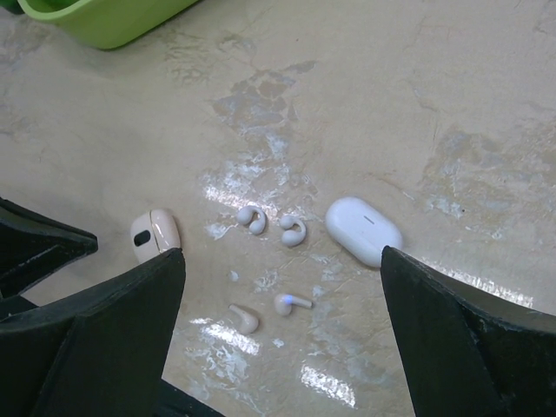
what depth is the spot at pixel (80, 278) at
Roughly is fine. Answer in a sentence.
The depth of the spot at pixel (80, 278) is 14 in.
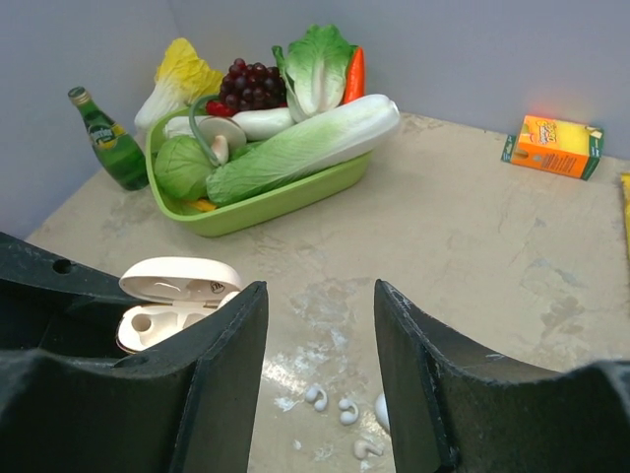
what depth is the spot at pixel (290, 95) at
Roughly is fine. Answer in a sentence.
The depth of the spot at pixel (290, 95) is 25 in.
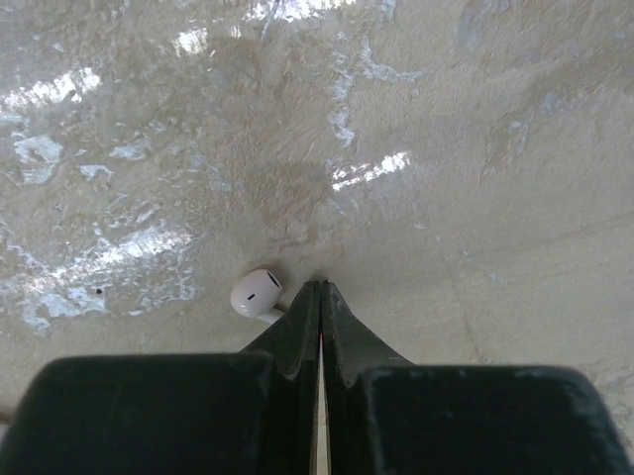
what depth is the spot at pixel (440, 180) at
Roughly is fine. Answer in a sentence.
The depth of the spot at pixel (440, 180) is 6 in.
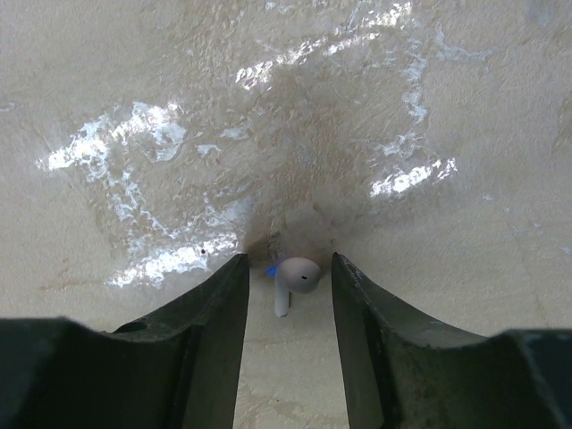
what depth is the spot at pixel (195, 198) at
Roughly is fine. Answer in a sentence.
The depth of the spot at pixel (195, 198) is 6 in.
